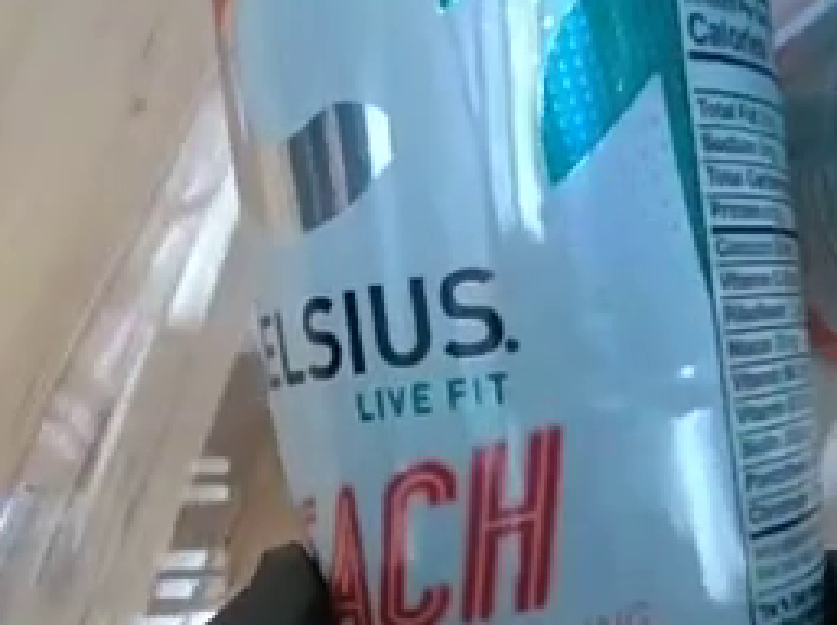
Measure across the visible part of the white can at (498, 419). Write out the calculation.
Physical size ≈ 4.7 cm
Edge pixels: (277, 444), (808, 386)
Size in pixels = √((808 - 277)² + (444 - 386)²) = 534 px
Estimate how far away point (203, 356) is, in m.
0.182
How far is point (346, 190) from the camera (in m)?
0.086
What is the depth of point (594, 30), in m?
0.082
